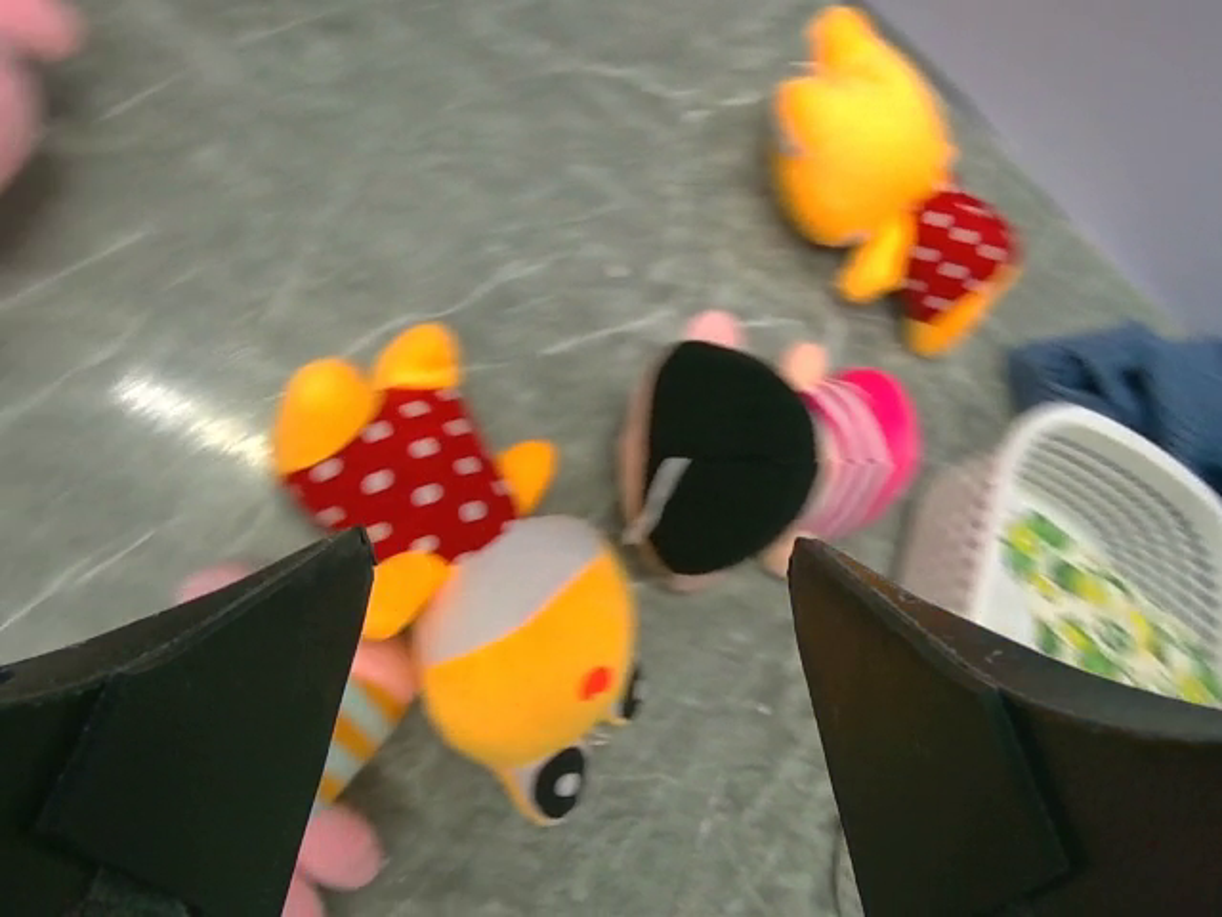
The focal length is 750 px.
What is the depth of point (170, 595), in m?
0.307
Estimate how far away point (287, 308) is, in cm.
34.0
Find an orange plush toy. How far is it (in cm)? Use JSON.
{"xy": [863, 153], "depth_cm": 40.4}
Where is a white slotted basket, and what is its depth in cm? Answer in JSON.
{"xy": [1066, 463], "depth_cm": 46.5}
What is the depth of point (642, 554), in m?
0.398
